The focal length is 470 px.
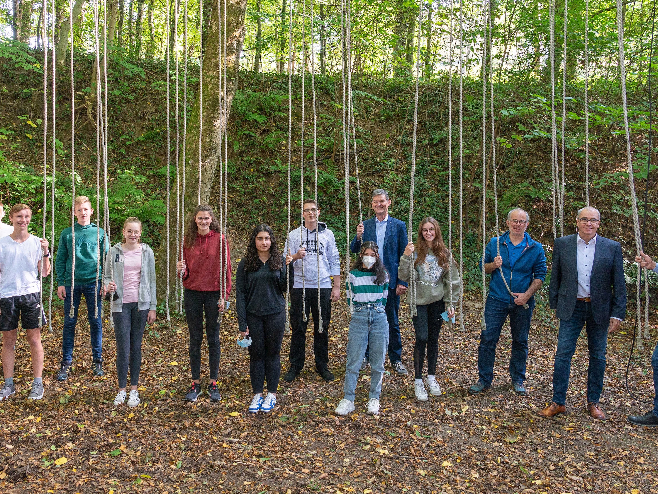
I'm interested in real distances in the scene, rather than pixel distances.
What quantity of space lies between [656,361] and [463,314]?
2.39m

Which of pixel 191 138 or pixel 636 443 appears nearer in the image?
pixel 636 443

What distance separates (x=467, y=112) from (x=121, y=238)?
23.4ft

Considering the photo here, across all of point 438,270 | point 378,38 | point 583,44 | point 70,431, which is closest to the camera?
point 70,431

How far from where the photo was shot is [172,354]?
4.63 metres

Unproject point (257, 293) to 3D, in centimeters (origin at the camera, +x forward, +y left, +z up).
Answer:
(334, 52, -33)

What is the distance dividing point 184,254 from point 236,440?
140cm

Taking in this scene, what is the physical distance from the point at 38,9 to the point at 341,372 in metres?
12.4

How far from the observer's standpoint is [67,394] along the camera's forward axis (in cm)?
352

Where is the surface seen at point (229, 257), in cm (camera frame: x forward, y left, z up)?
(351, 76, -8)

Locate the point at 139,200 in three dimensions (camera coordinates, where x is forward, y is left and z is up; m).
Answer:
(6.63, 2.76, 0.68)

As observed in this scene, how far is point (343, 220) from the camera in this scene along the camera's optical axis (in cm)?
843

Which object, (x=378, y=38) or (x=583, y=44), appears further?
(x=378, y=38)

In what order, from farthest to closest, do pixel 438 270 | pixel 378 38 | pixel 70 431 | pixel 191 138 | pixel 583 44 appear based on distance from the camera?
1. pixel 378 38
2. pixel 583 44
3. pixel 191 138
4. pixel 438 270
5. pixel 70 431

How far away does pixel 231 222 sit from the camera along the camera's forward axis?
827cm

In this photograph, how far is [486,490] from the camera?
264 centimetres

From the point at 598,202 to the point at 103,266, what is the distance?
796cm

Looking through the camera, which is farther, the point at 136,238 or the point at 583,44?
the point at 583,44

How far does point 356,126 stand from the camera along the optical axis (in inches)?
399

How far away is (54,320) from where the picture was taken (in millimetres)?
5305

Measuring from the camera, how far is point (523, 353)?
4063mm

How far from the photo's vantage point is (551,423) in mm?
3534

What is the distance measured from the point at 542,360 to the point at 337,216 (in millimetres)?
4341
